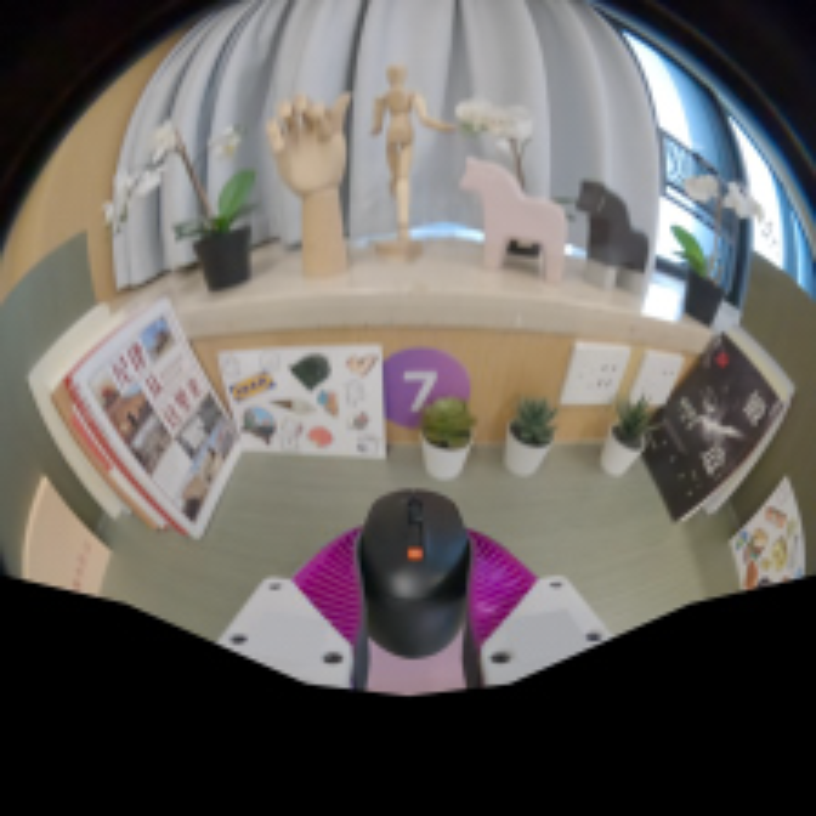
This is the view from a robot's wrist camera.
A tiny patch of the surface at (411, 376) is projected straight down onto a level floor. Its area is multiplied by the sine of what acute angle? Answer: 2 deg.
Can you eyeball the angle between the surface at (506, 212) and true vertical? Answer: 1 deg.
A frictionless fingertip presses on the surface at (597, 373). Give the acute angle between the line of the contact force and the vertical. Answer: 89 deg.
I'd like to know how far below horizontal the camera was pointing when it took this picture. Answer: 39 deg.
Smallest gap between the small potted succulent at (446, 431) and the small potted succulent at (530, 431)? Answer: 4.2 centimetres.
